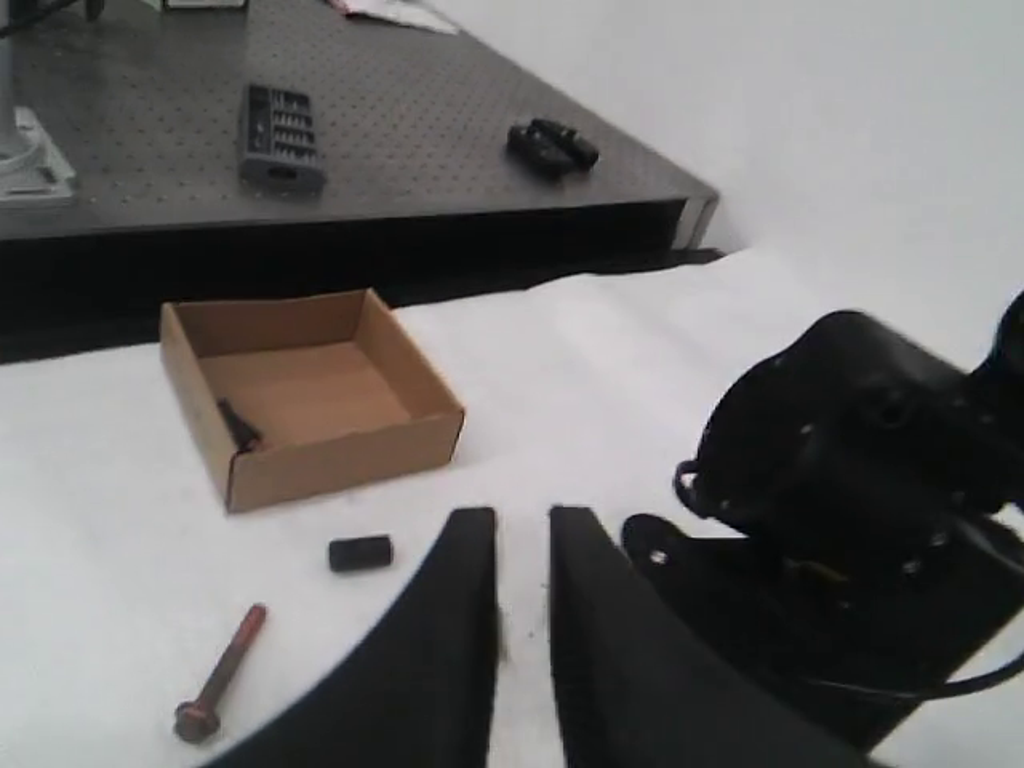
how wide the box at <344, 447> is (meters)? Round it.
0.16 m

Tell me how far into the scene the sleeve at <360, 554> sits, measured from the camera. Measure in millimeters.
440 mm

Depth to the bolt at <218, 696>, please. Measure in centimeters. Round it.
36 cm

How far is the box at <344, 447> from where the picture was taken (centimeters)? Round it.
47 cm

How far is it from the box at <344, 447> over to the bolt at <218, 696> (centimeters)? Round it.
15 cm

